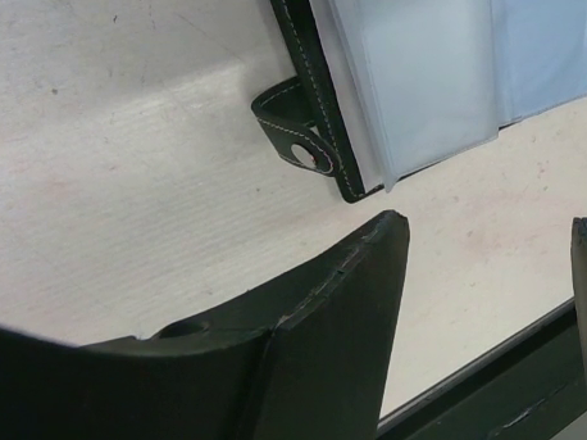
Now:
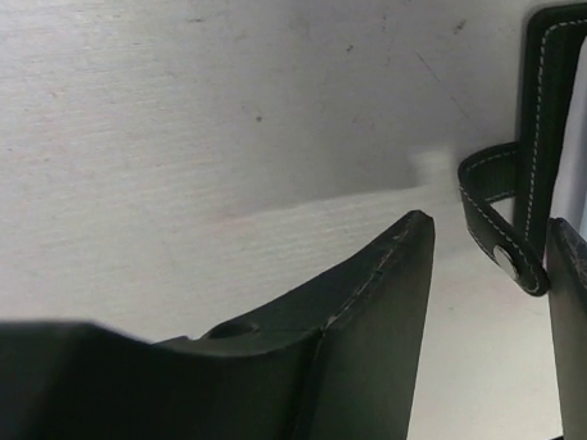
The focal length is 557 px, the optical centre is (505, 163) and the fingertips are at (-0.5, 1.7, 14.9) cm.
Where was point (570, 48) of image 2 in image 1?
out of view
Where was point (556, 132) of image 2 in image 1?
[319, 57]
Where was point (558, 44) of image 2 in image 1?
out of view
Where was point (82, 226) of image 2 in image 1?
out of view
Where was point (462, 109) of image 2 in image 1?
[236, 55]
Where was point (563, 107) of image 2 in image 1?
[315, 34]
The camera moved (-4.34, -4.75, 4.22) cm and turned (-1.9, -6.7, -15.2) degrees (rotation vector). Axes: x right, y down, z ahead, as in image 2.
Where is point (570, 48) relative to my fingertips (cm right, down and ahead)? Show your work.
Match in image 1: out of view, so can't triangulate
Estimated depth ≈ 14.1 cm
Right of the camera = (x - centre x) * depth / focal length = (570 - 505) * 14.1 / 557 = 1.6 cm
Down from the camera = (y - centre y) * depth / focal length = (48 - 163) * 14.1 / 557 = -2.9 cm
From the fingertips = (right, down, depth) - fingertips = (1.6, -2.9, 14.1) - (-0.5, 1.7, 14.9) = (2.1, -4.6, -0.8) cm
Is that point where the fingertips would close? no
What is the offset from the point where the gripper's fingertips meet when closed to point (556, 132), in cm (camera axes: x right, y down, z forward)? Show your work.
Match in image 1: (319, 57)
Lens distortion: small
Corrected for the turn = (319, 57) rotated by (1.9, 6.7, 15.2) degrees = (423, 5)
Disparity in x = 423 - 556 = -133 px
Pixels from centre = 423 - 505 = -82 px
Depth = (focal length * move right - pixels from centre * move ahead) / disparity = (557 * (-4.34) - (-82) * 4.22) / (-133) = (-2417.38 - (-346.04)) / (-133) = -2071.34 / (-133) = 15.6 cm
Right of the camera = (x - centre x) * depth / focal length = (556 - 505) * 15.6 / 557 = 1.4 cm
Down from the camera = (y - centre y) * depth / focal length = (132 - 163) * 15.6 / 557 = -0.9 cm
From the fingertips = (right, down, depth) - fingertips = (1.4, -0.9, 15.6) - (-0.5, 1.7, 14.9) = (1.9, -2.6, 0.7) cm
Is that point where the fingertips would close? no
